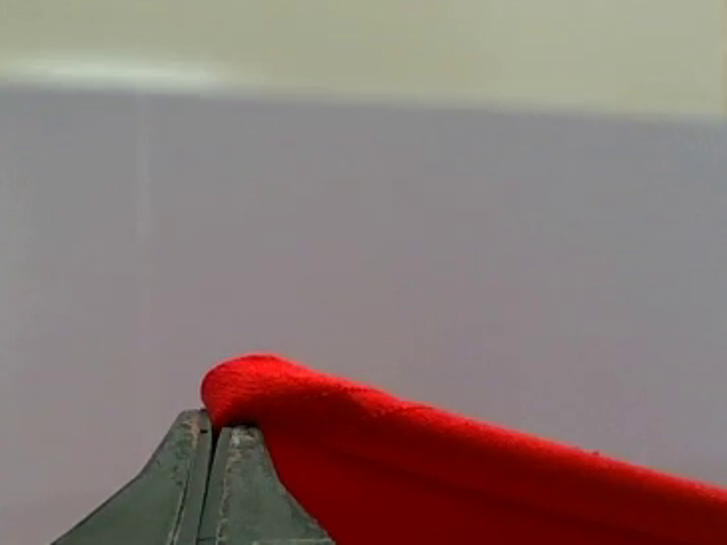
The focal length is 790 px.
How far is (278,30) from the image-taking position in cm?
55.6

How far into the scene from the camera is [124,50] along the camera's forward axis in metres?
0.520

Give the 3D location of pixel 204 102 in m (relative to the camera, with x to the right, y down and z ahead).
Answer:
(-0.108, -0.114, 0.532)

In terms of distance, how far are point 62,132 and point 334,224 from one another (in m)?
0.193

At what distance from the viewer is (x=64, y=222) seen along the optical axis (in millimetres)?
491

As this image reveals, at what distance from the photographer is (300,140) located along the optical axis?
0.554 meters

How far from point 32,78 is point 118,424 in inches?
9.13

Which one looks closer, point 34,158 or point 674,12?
point 34,158

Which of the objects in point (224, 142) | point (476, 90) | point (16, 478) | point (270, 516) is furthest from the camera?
point (476, 90)

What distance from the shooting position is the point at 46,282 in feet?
1.588

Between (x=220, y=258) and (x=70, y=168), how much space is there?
4.49 inches

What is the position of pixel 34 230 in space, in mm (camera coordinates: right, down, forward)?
(-210, -28, 484)

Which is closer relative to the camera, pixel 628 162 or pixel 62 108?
pixel 62 108

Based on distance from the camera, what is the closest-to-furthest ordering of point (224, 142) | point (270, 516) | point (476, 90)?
point (270, 516), point (224, 142), point (476, 90)

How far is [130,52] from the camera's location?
20.50 inches

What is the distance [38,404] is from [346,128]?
28.2 centimetres

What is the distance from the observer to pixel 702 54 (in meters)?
0.675

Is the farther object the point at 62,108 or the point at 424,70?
the point at 424,70

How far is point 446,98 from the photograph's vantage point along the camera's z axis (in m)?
0.598

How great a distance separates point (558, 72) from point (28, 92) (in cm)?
38.6

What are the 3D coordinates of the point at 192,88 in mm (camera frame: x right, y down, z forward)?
(-116, -124, 531)

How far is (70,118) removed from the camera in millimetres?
497

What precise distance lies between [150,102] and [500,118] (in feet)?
0.842
